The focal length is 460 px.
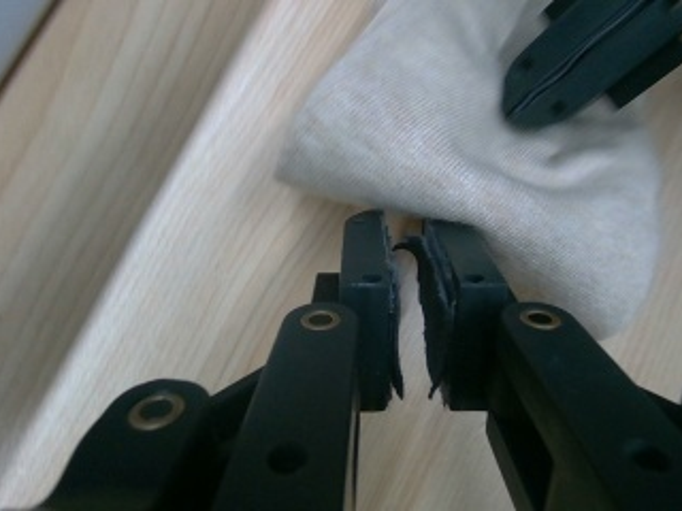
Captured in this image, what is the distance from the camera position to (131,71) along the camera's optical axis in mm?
122

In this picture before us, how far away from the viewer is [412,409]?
119 millimetres

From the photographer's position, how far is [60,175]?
4.66 inches

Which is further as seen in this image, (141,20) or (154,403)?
(141,20)

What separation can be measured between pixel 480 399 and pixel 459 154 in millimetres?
47

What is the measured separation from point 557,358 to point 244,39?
0.110 metres

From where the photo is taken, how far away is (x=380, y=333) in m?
0.081

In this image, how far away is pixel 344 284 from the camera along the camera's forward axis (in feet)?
0.263

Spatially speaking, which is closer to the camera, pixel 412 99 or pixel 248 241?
pixel 412 99

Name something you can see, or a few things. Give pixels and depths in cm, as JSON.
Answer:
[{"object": "cloth", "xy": [474, 137], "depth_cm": 9.4}]

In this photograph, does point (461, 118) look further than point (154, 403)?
Yes

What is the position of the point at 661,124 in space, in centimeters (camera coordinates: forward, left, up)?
(13.1, -9.6, 3.9)

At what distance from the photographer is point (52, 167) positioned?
11.8 cm

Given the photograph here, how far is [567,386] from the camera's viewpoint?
0.195ft

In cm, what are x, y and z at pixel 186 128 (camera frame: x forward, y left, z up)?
(12.2, 3.9, 3.3)

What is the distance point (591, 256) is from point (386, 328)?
1.62 inches

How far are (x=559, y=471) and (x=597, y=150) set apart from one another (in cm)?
6.6

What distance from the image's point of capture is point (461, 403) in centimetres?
8.4
